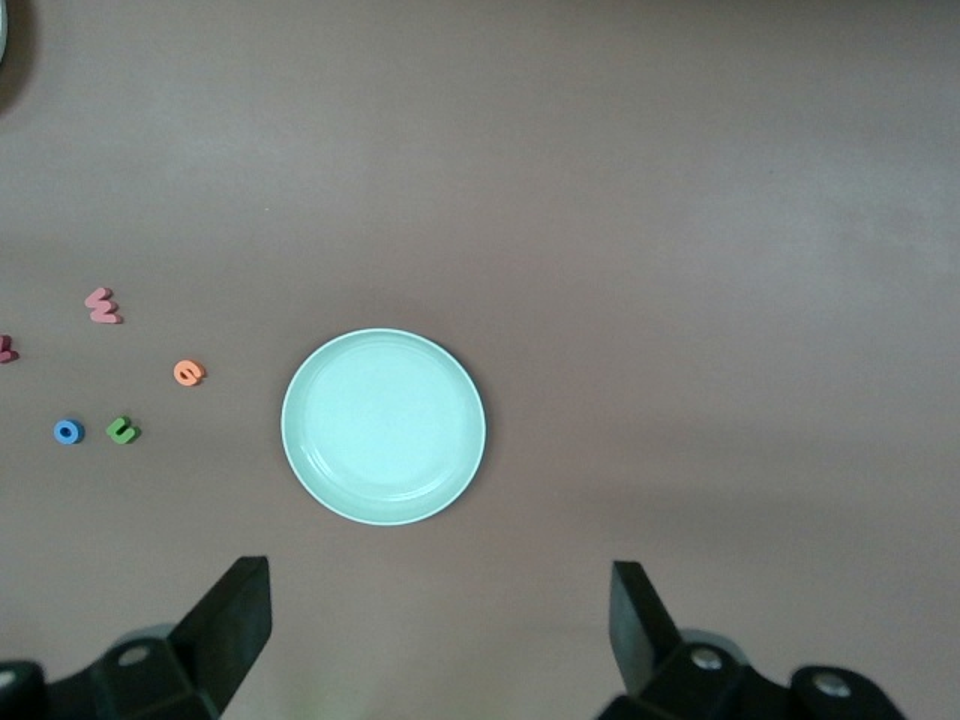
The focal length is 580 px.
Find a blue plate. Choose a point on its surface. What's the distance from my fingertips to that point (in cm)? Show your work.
Where the fingertips would meet: pixel (445, 573), depth ≈ 16.4 cm
Blue plate: pixel (381, 423), depth ≈ 58.4 cm
Ahead = object depth - fingertip depth = 58.4 - 16.4 = 42.0 cm
Right of the fingertips ≈ -9.2 cm
Down from the fingertips ≈ 0.2 cm
Distance = √(ahead² + right² + down²) = √(42.0² + (-9.2)² + 0.2²) = 43.0 cm
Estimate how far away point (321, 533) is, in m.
0.61
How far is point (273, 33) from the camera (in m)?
0.53
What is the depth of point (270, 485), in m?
0.60
